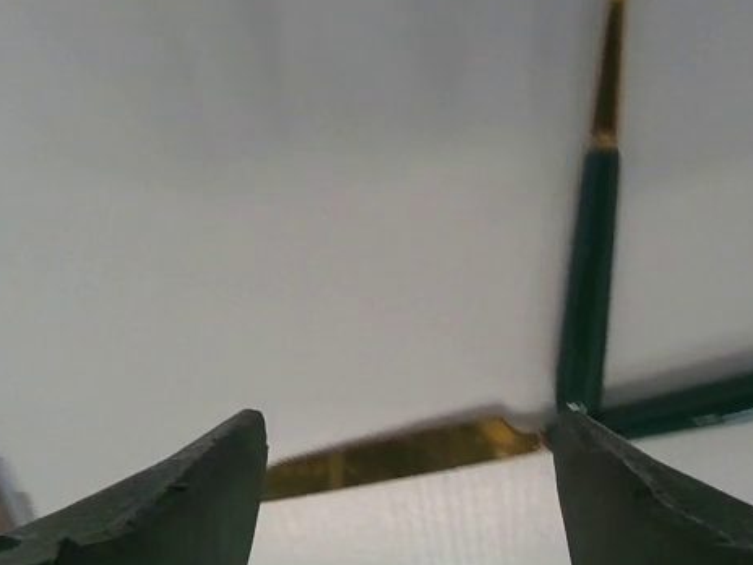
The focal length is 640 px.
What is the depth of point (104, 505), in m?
0.089
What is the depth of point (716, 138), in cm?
17.8
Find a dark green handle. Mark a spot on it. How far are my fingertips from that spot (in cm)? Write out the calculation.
Where the fingertips would meet: pixel (407, 420), depth: about 14.9 cm
Dark green handle: pixel (585, 317), depth: about 19.4 cm
Ahead = object depth - fingertip depth = 19.4 - 14.9 = 4.5 cm
Right of the fingertips: about 5.4 cm
Down from the fingertips: about -2.6 cm
Total distance = sqrt(ahead^2 + right^2 + down^2) = sqrt(4.5^2 + 5.4^2 + (-2.6)^2) = 7.5 cm
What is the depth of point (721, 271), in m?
0.191
